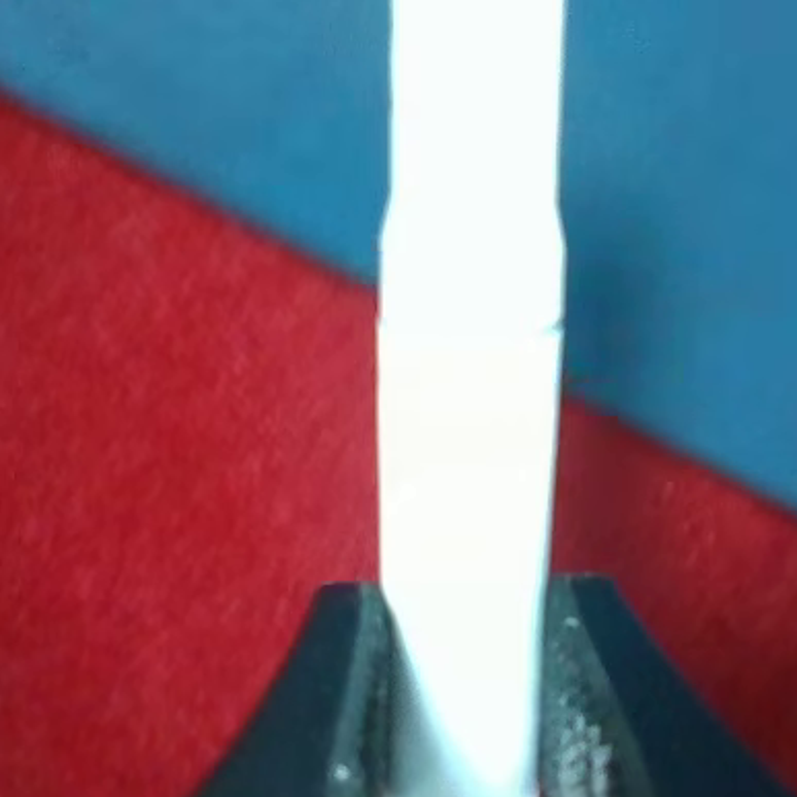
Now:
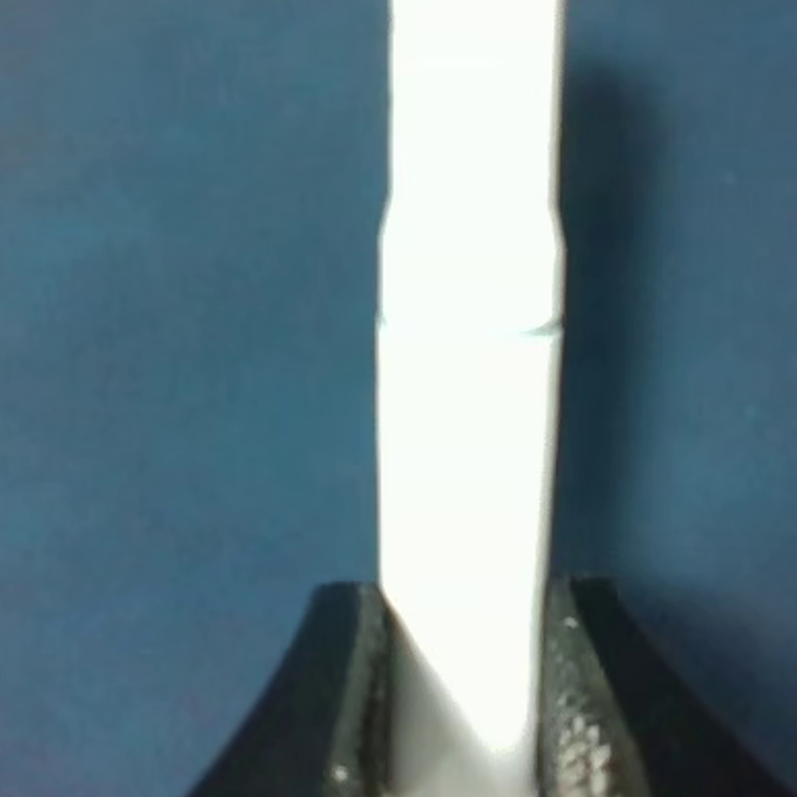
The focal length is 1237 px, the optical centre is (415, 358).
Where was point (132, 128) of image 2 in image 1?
out of view
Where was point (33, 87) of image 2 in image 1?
out of view
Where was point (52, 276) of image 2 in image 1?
out of view
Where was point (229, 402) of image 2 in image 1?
out of view
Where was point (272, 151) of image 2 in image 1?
out of view
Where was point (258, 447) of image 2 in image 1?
out of view
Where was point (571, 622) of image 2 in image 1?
on the gripper
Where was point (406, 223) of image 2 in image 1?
moved
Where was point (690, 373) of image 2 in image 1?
out of view
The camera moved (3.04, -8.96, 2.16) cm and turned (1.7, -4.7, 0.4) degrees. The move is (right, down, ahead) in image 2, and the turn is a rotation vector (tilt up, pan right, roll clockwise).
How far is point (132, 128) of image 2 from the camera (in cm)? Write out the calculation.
In image 1: out of view, so can't triangulate
Estimated depth ≈ 14.7 cm
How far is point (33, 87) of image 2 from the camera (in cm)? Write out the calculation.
In image 1: out of view, so can't triangulate
Estimated depth ≈ 14.7 cm
